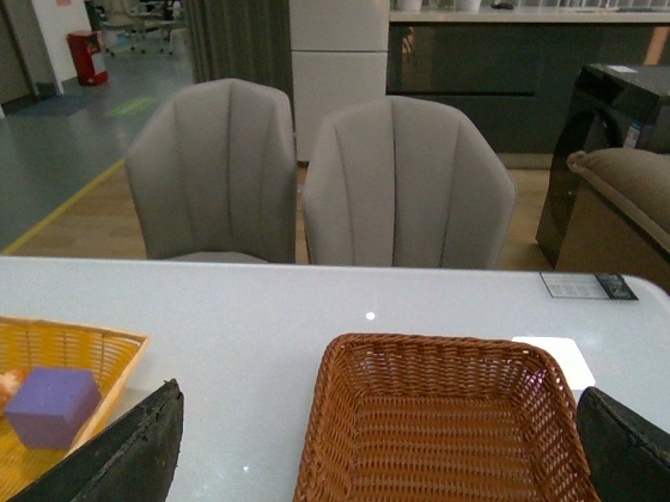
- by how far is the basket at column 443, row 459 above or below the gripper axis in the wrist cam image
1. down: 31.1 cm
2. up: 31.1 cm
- 1
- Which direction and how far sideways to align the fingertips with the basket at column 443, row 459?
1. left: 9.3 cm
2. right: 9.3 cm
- 2
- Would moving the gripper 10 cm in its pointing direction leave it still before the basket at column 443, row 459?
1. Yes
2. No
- 1
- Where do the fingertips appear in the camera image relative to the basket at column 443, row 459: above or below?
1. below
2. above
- 2
